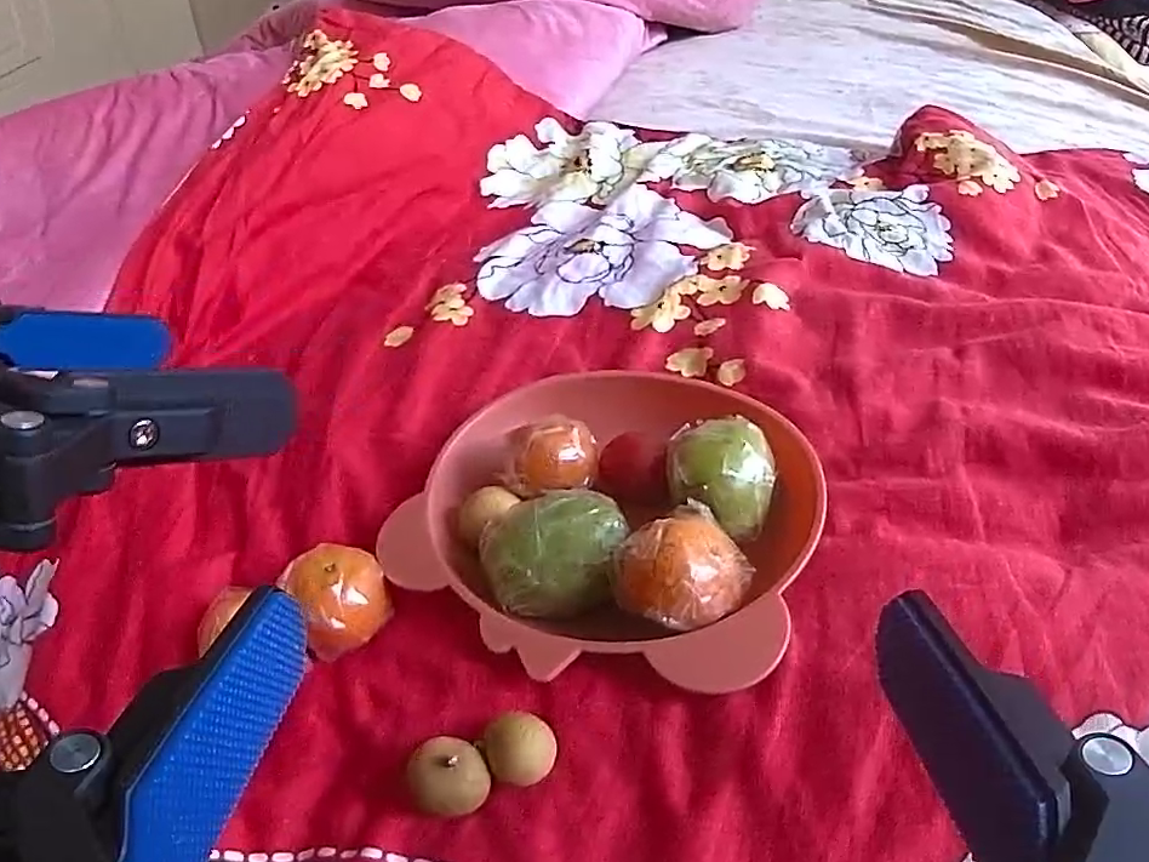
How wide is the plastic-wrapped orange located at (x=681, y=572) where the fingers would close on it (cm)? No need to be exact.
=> Approximately 4 cm.
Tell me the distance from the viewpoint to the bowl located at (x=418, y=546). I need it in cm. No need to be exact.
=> Approximately 28 cm.
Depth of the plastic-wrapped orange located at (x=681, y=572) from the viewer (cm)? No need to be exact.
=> Approximately 23 cm.
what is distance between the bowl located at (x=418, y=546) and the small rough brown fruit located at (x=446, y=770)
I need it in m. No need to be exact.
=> Approximately 0.10 m.
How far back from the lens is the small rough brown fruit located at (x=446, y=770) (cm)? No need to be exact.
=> Approximately 20 cm.
